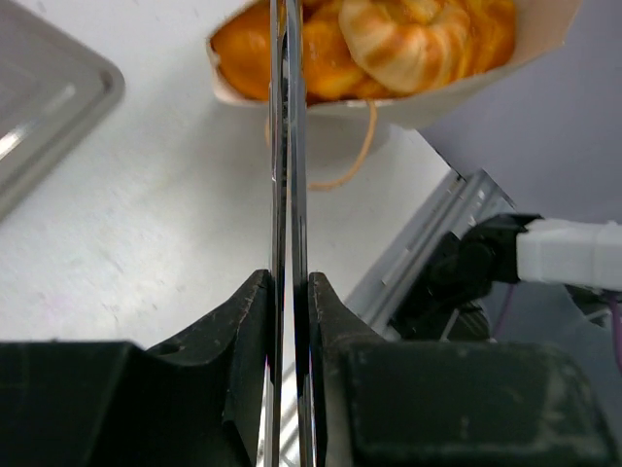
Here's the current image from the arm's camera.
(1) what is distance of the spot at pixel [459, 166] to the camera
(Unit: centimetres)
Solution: 72.1 cm
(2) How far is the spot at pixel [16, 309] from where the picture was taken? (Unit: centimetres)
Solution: 30.3 cm
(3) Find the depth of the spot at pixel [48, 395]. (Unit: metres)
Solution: 0.031 m
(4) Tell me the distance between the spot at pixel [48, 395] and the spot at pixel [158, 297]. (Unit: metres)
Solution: 0.348 m
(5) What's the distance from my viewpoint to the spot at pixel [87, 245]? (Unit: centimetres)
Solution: 34.6 cm
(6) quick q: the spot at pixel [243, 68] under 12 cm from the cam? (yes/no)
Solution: no
